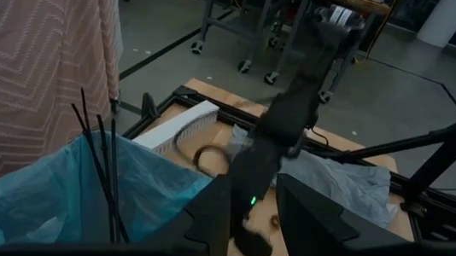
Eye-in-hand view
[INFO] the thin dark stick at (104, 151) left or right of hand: left
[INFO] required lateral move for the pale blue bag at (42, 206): left
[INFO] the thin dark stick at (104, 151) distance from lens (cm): 35.0
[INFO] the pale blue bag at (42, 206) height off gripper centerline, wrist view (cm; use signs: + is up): -10.9
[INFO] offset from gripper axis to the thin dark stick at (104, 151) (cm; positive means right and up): [-17.1, -8.1]
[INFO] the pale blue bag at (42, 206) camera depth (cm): 28.4
